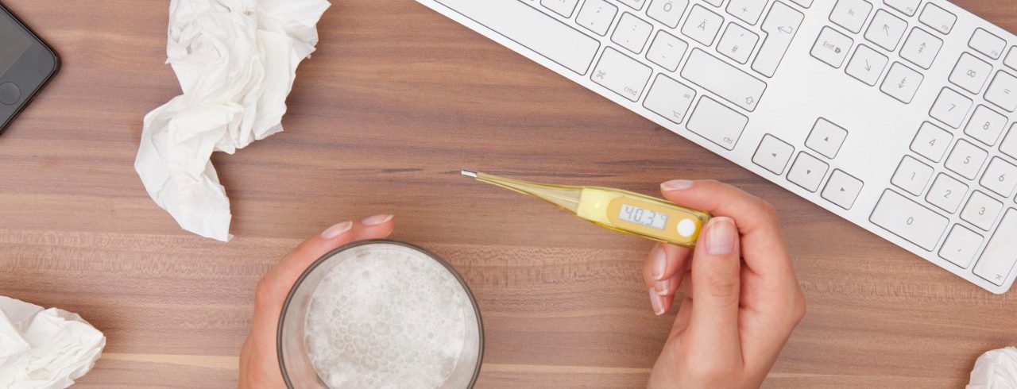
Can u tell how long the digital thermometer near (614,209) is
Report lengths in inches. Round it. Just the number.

4

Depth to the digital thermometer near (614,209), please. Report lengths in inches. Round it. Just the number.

16

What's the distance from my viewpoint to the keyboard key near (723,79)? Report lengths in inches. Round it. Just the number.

18

